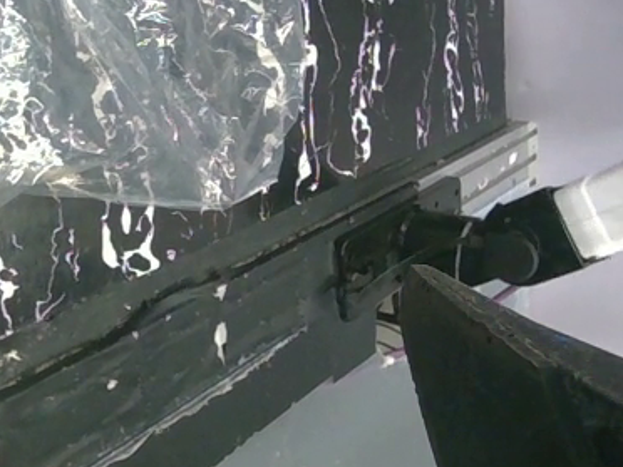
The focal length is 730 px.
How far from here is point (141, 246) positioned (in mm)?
402

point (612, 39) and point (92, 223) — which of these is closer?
point (92, 223)

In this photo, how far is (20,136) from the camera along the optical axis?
326 mm

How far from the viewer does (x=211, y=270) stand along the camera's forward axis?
458 millimetres

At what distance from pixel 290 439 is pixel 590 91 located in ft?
1.615

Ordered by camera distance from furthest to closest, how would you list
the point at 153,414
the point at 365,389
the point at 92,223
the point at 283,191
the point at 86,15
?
the point at 365,389, the point at 283,191, the point at 153,414, the point at 92,223, the point at 86,15

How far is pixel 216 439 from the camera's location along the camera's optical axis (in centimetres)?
48.1

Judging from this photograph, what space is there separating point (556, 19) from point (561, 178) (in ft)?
0.568

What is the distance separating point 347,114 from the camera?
0.552 metres

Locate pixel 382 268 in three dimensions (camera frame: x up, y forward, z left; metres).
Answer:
(-0.028, 0.604, -0.054)

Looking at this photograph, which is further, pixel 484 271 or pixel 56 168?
pixel 484 271

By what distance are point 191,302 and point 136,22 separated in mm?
174

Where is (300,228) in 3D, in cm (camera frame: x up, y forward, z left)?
(0.4, 52.9, 1.0)

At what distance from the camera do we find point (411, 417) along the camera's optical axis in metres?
0.717

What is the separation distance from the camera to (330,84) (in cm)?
53.0

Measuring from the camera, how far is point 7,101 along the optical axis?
0.317 m

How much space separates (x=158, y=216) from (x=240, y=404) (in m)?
0.157

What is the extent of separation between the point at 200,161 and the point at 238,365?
0.152 meters

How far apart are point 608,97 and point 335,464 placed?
46.7cm

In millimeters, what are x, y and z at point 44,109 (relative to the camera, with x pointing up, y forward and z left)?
(60, 334, 130)

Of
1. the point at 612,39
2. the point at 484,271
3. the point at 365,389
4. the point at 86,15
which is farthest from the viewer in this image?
the point at 612,39

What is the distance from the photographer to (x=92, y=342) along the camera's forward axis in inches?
15.36
